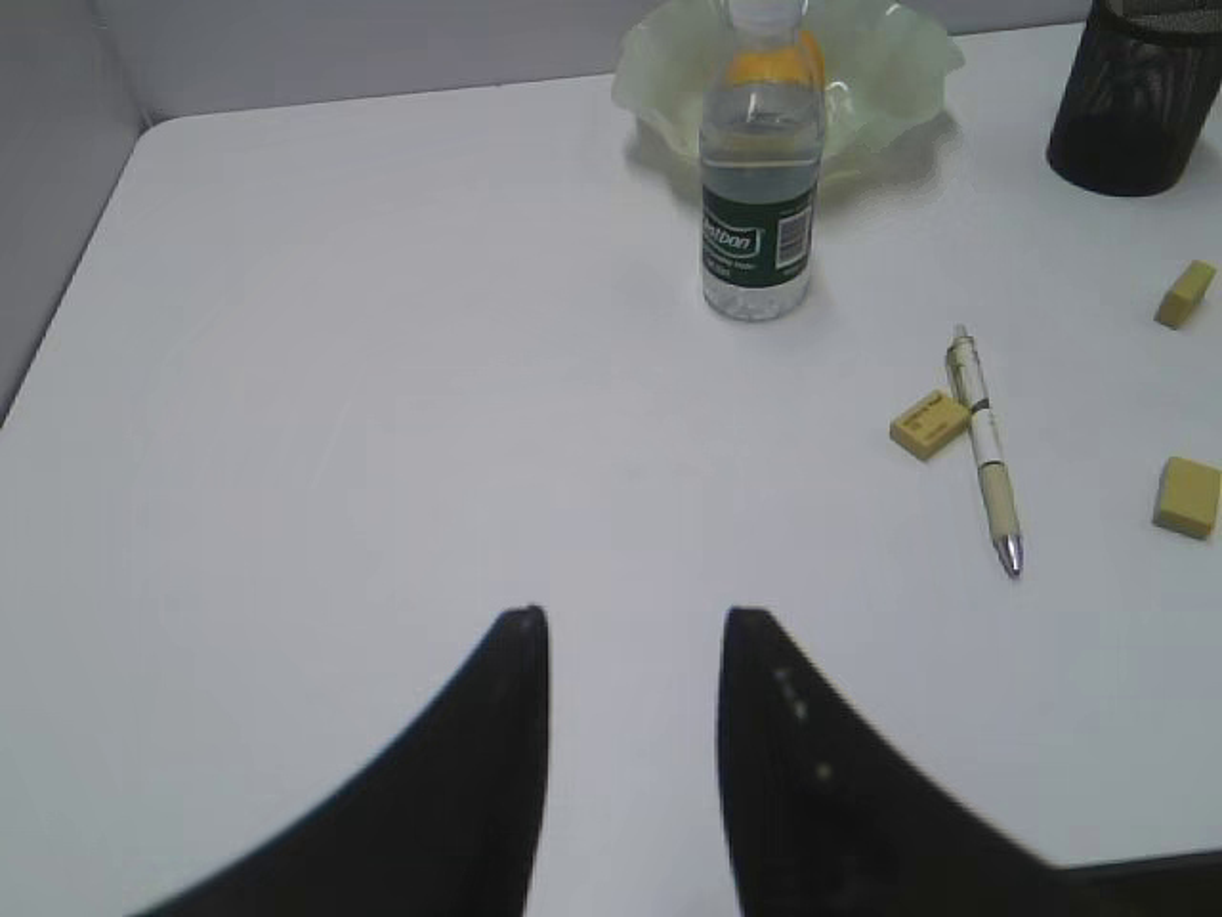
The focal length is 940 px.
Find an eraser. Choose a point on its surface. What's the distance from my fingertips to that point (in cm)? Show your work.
Where the fingertips would meet: pixel (628, 673), depth ≈ 12.0 cm
Eraser: pixel (936, 419), depth ≈ 44.0 cm
Forward = object depth - fingertip depth = 44.0 - 12.0 = 32.0 cm
Right of the fingertips ≈ 15.0 cm
Down from the fingertips ≈ -3.5 cm
Distance = √(forward² + right² + down²) = √(32.0² + 15.0² + (-3.5)²) = 35.5 cm
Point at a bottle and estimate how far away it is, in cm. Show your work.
Location: (760, 132)
Opposite edges: (701, 160), (820, 160)
Size in pixels = 820 - 701 = 119 px
Physical size ≈ 5.6 cm
Distance from the camera = focal length × physical size / size in pixels = 940 × 5.6 / 119 = 44.2 cm
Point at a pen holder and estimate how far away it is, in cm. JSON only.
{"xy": [1148, 67], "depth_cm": 50.4}
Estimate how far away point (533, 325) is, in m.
0.517
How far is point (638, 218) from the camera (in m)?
0.576
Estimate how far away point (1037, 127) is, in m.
0.610
